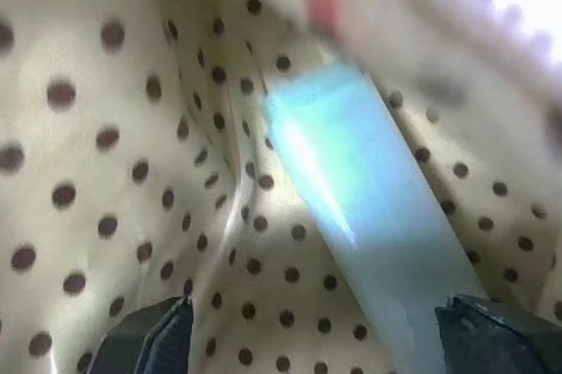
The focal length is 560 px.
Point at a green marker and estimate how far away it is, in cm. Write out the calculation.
Position in the image: (363, 222)
Edges: (348, 280), (450, 224)
Apparent span = √((450 − 348)² + (280 − 224)²) = 116 px
Real span ≈ 2.6 cm
Distance from the camera = focal length × real span ÷ apparent span = 560 × 2.6 ÷ 116 = 12.6 cm
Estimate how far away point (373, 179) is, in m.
0.124
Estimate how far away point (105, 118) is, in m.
0.084
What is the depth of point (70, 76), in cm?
7.7
